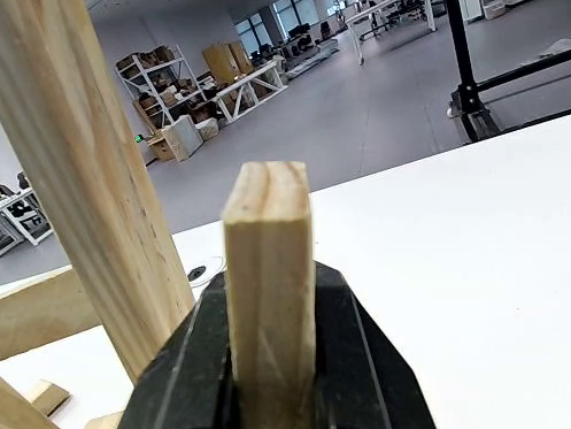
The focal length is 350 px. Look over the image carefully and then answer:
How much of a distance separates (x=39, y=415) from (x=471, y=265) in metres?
0.278

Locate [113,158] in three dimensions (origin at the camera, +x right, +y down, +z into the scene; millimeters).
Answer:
(-52, -17, 105)

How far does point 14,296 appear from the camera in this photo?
0.125 metres

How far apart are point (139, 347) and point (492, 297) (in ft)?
0.679

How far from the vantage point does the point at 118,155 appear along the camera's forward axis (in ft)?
0.354

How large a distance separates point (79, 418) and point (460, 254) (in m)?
0.330

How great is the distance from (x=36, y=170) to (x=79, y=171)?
0.011m

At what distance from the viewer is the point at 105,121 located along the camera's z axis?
0.104 metres

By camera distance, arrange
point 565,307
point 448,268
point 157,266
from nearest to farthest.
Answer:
point 157,266 → point 565,307 → point 448,268

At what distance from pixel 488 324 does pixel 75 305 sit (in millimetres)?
213

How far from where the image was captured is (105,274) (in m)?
0.100

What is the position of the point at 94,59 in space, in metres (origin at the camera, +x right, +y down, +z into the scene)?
(-0.056, -0.045, 0.105)

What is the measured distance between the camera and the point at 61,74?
3.53 inches

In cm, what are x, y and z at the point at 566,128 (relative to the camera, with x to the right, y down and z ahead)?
(26.2, -7.9, 34.5)

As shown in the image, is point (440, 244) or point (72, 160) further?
point (440, 244)

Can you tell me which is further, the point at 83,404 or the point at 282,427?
the point at 83,404

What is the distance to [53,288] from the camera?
12.3cm

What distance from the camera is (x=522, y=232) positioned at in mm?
255

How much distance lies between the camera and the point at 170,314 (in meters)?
0.119

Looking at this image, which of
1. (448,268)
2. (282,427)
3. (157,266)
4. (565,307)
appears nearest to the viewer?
(282,427)

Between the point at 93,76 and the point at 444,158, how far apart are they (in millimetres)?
372

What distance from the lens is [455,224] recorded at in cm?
29.3

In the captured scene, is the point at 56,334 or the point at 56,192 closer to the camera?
the point at 56,192
